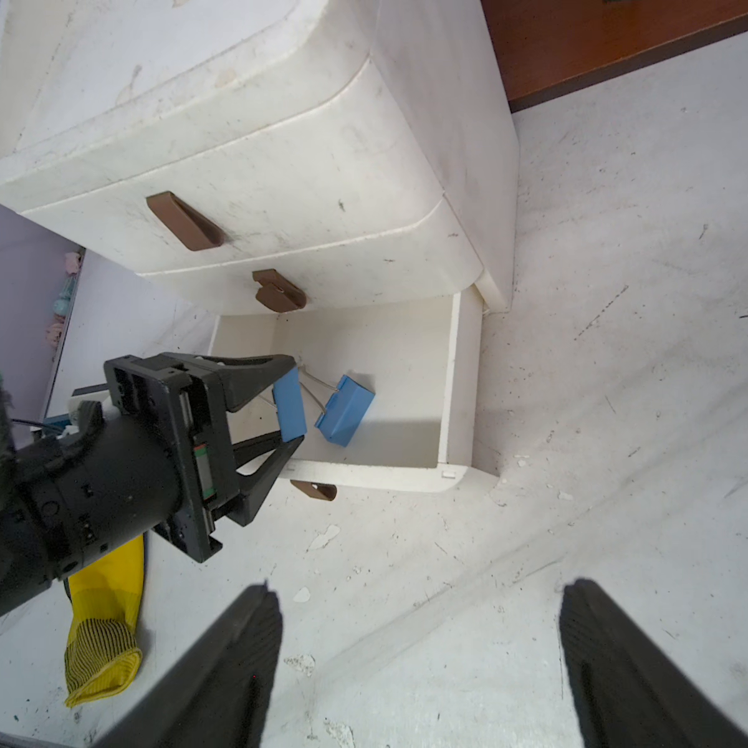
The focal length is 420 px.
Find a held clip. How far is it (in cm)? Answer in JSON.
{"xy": [289, 404], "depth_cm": 29.6}
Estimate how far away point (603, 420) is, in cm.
30.0
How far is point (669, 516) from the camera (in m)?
0.27
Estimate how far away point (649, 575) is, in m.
0.26
